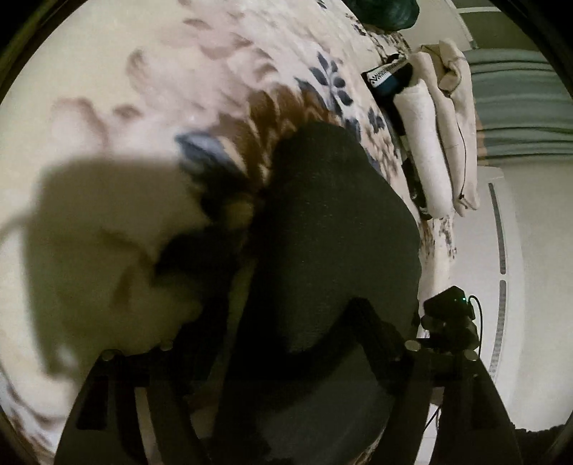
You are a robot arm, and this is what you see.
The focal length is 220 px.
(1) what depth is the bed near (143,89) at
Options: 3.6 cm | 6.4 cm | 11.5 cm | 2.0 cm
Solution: 6.4 cm
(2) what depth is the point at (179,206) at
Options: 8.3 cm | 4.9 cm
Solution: 8.3 cm
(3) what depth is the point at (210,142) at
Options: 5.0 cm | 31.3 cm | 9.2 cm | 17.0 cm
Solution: 9.2 cm
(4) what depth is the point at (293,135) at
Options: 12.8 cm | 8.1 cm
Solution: 12.8 cm
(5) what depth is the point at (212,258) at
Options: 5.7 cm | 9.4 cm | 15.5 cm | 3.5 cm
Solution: 9.4 cm
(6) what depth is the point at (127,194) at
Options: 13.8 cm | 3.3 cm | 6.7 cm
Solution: 6.7 cm
